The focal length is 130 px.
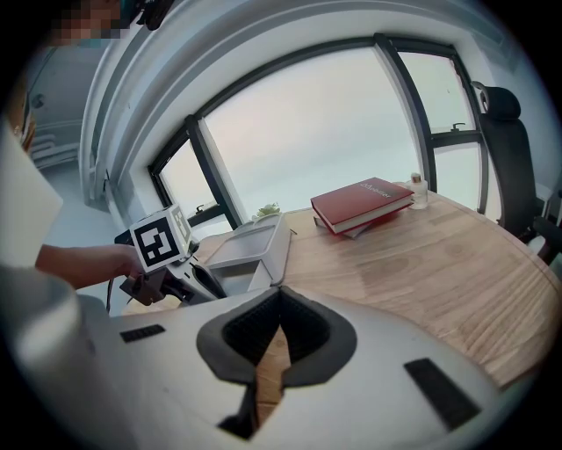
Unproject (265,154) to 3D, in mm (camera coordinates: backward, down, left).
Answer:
(-932, -524, 117)

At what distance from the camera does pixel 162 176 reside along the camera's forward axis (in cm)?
121.5

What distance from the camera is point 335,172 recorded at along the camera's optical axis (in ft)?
2.872

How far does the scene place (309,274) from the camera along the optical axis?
0.876 feet

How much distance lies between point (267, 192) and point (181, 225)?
93.0 cm

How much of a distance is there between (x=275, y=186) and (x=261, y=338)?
40.18 inches

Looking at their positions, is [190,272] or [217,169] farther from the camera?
[217,169]

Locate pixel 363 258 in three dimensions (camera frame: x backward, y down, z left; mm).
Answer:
(-240, 72, -169)

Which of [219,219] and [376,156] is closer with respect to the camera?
[376,156]

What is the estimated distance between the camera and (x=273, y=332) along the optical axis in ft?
0.294

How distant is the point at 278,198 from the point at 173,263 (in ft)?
3.130

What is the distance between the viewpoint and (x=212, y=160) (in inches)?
39.11

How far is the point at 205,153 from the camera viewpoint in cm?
92.7

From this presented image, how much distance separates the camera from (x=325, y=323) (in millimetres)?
60

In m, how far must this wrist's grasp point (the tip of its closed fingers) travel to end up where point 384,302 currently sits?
0.174

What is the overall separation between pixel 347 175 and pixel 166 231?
1.016 metres

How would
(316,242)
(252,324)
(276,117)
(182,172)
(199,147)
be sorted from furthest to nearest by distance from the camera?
1. (182,172)
2. (199,147)
3. (276,117)
4. (316,242)
5. (252,324)

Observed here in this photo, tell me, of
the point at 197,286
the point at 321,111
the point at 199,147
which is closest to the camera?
the point at 197,286

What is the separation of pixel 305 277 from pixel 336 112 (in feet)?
3.335

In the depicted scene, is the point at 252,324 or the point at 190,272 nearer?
the point at 252,324

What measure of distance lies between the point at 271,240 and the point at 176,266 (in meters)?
0.188

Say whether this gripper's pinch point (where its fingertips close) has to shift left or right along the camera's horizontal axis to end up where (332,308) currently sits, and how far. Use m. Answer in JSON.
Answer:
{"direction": "right", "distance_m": 0.039}

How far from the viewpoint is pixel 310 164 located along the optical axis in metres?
0.894

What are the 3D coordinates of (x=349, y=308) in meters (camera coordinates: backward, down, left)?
(-0.070, 0.053, -0.043)

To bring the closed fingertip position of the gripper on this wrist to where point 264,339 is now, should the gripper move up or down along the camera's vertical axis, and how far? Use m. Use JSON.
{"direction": "down", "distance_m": 0.034}

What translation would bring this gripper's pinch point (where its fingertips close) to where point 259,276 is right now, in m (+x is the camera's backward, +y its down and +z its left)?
(-0.122, 0.043, 0.032)

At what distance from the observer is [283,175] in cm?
97.3
